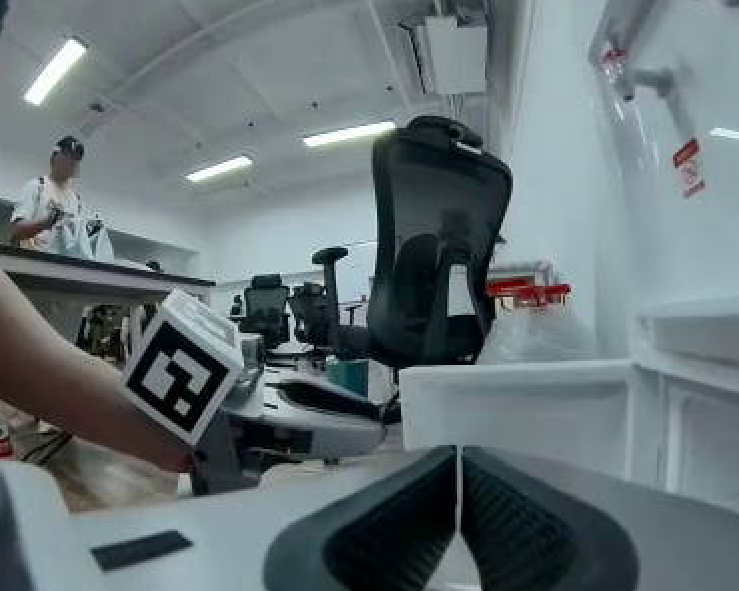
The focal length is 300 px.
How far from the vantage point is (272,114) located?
395.3 cm

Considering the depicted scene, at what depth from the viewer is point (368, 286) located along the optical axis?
4390 mm

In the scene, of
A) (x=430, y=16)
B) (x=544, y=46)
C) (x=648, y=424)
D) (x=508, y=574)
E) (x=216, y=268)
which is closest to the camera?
(x=508, y=574)

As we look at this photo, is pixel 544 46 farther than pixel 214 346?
Yes

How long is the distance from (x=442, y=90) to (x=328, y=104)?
5.616ft

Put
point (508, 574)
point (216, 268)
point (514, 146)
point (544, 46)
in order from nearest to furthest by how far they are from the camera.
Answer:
1. point (508, 574)
2. point (544, 46)
3. point (514, 146)
4. point (216, 268)

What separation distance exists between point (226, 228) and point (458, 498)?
653.3 centimetres

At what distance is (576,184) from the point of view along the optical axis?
3.310ft

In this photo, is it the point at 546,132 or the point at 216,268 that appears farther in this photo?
the point at 216,268

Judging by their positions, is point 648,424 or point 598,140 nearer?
point 648,424

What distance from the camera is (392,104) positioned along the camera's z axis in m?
3.674

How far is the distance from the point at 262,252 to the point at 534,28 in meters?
5.119

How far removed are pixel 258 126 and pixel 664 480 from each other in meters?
5.171

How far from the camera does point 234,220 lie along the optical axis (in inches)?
227.68

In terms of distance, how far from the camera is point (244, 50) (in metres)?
2.858

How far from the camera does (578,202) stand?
39.68 inches

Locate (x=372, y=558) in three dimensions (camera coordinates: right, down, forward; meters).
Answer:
(-0.004, 0.068, 0.065)

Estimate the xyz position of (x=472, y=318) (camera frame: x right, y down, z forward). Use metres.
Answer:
(0.296, 0.069, 0.841)

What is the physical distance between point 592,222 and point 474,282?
53.6 cm

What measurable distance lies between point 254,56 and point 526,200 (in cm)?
332.9

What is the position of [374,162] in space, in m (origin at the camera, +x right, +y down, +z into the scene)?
(0.001, -0.353, 0.781)

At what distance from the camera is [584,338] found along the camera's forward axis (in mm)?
470

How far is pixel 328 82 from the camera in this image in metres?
3.398
